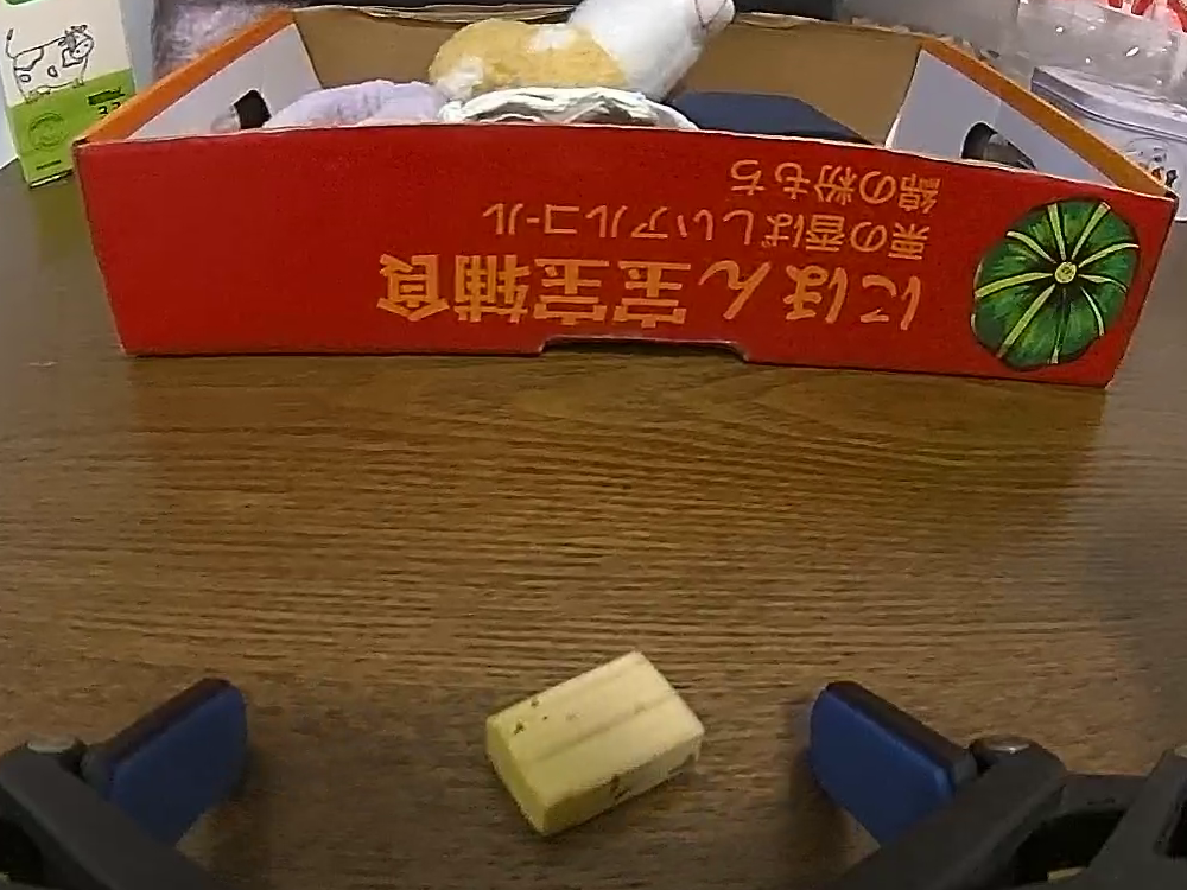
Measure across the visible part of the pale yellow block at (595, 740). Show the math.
Actual span ≈ 2.3 cm
Edges: (566, 680), (625, 802)
Span in pixels = √((625 - 566)² + (802 - 680)²) = 136 px
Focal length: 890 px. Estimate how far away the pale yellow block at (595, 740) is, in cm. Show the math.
Depth = focal length · actual span / span in pixels = 890 · 2.3 / 136 = 15.1 cm
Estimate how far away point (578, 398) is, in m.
0.241
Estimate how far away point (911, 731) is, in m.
0.113
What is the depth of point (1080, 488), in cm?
21.4
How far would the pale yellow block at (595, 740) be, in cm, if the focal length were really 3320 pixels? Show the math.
Depth = focal length · actual span / span in pixels = 3320 · 2.3 / 136 = 56.1 cm
